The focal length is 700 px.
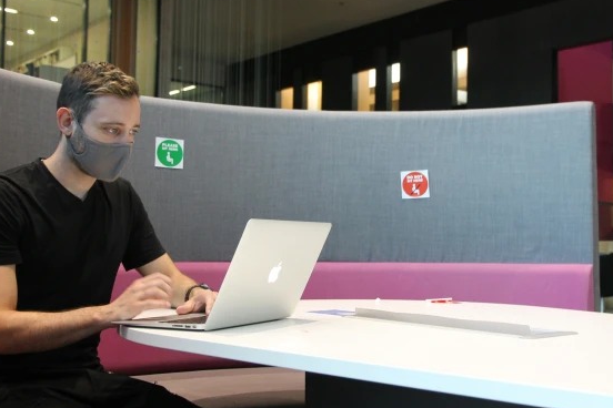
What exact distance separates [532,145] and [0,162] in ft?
5.86

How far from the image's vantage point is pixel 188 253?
240 cm

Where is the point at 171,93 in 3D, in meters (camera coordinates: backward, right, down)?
(-8.68, -1.65, -1.35)

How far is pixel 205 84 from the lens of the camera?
357 inches

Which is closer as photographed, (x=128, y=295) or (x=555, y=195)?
(x=128, y=295)

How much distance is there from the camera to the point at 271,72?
12.0 m

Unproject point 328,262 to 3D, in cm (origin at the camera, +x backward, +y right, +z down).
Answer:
(-255, 8, 21)

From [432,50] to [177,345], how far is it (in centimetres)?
924

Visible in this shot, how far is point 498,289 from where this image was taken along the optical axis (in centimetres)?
246

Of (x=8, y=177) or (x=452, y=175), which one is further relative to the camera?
(x=452, y=175)

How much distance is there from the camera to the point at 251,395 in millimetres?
1824

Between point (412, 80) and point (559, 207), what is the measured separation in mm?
7712

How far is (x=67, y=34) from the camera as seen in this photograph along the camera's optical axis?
7910 millimetres

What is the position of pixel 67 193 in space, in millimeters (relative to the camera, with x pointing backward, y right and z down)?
(-1452, -487, -21)

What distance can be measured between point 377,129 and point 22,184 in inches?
60.9

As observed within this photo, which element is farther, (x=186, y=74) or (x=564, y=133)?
(x=186, y=74)

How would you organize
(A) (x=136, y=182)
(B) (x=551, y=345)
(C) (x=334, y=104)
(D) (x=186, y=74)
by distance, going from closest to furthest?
(B) (x=551, y=345) → (A) (x=136, y=182) → (D) (x=186, y=74) → (C) (x=334, y=104)

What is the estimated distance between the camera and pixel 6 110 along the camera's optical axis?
1878mm

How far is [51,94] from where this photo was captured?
202 centimetres

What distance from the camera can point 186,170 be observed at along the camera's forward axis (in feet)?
7.91

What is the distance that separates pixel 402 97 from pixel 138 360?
8626 millimetres

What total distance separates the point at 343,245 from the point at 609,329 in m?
1.45

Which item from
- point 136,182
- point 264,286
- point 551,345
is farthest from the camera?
point 136,182
